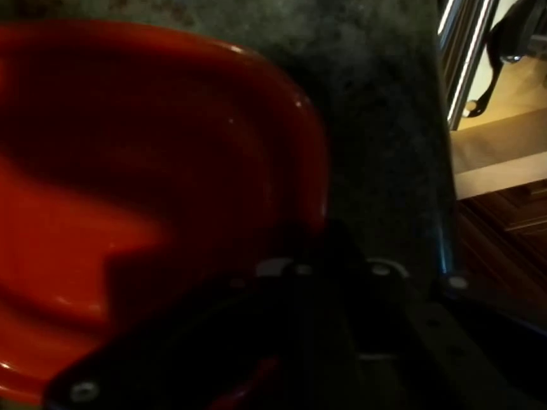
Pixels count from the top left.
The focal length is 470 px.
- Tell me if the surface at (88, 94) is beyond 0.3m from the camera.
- no
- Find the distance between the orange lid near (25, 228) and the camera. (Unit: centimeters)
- 16.8cm
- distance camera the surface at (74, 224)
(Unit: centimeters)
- 16.8cm
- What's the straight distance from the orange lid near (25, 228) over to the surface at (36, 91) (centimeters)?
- 5.3cm
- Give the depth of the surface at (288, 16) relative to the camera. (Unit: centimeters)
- 15.0cm
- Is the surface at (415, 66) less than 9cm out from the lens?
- no
